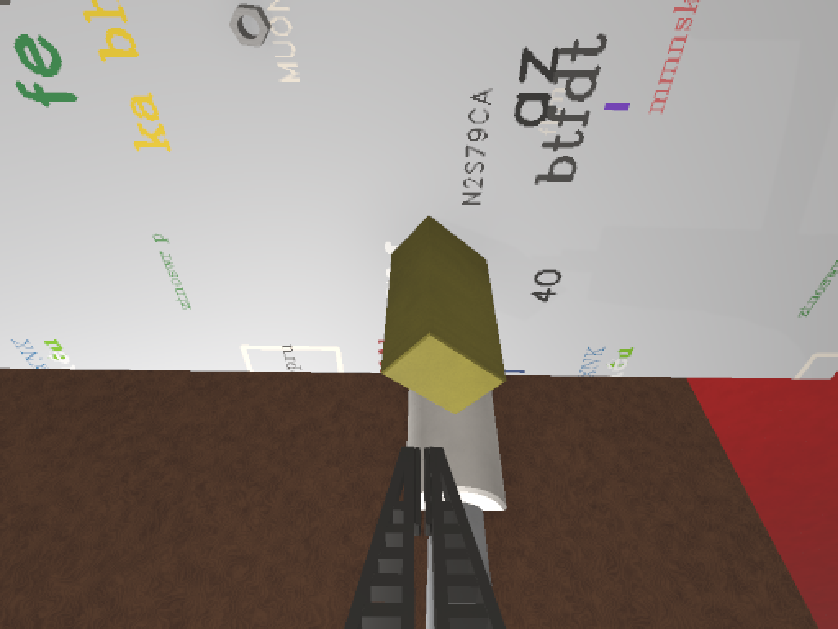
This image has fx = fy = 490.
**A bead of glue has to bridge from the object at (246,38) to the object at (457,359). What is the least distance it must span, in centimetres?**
10.3

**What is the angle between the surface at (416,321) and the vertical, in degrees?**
0

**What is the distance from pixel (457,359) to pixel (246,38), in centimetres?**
15.0

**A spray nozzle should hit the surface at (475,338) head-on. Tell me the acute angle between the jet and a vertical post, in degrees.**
90

